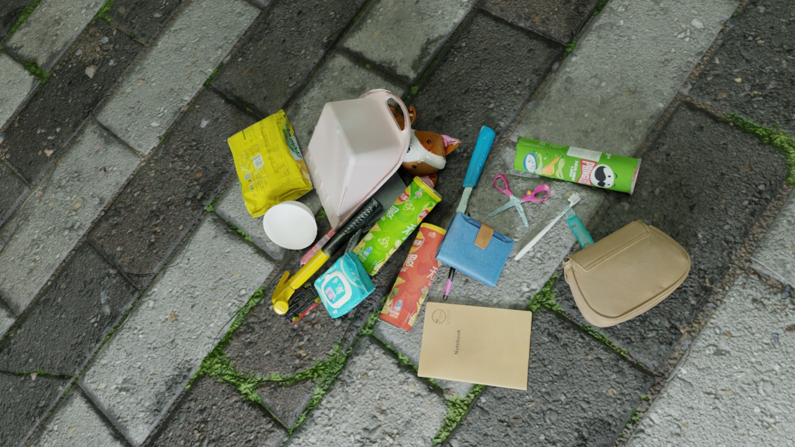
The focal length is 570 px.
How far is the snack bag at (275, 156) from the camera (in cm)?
130.0
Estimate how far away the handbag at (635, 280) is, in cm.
101.8
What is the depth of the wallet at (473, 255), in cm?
111.2
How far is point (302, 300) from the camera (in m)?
1.188
